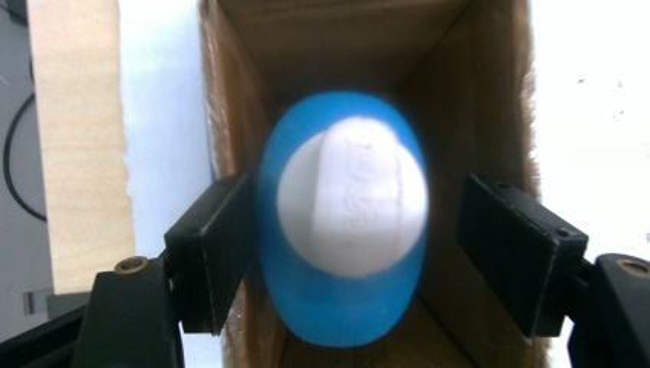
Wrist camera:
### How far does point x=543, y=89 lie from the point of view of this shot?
about 26.6 cm

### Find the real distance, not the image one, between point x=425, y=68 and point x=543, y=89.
about 15.0 cm

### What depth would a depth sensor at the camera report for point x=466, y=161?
about 14.2 cm

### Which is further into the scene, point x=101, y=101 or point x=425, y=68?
point x=101, y=101

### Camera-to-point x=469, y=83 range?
about 13.3 cm

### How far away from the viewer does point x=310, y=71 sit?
about 18.2 cm

